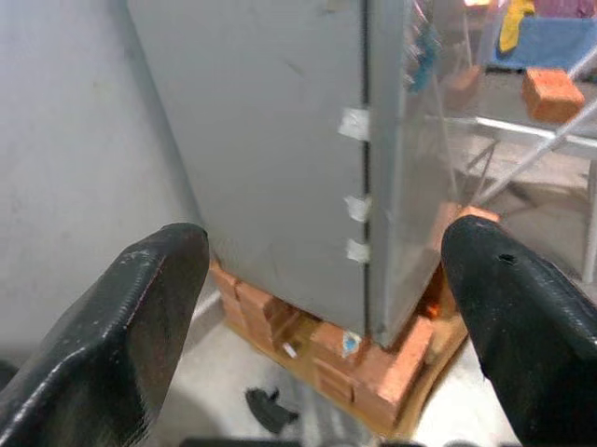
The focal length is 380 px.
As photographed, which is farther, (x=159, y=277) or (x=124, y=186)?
(x=124, y=186)

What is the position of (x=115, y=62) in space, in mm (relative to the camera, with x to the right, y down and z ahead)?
(-303, -258, 615)

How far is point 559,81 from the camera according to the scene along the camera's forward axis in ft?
3.01

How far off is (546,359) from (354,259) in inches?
19.66

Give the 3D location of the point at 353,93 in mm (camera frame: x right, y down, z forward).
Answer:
(55, -136, 404)

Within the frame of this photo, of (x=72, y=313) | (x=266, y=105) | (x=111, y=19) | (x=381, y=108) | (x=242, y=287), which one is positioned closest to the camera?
(x=72, y=313)

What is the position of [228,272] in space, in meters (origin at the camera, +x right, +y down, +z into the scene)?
(-0.163, 0.113, 0.845)

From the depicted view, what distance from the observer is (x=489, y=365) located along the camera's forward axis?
7.8 centimetres

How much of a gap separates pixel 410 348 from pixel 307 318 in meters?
0.27

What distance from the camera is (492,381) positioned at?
0.08 meters

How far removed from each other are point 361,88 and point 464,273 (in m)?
0.34

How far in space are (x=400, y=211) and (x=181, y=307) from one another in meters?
0.43

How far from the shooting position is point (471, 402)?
0.78m

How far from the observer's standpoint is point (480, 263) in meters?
0.08

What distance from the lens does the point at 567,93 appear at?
0.87 m

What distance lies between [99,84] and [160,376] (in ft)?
2.16

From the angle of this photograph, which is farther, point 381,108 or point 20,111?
point 20,111

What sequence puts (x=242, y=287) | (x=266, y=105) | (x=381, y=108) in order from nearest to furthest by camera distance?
(x=381, y=108) → (x=266, y=105) → (x=242, y=287)

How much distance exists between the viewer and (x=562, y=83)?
0.91m

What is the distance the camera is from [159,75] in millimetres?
585

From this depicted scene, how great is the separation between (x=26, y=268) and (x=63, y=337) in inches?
26.72

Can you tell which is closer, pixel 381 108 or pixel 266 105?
pixel 381 108

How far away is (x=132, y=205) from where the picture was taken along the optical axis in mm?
712
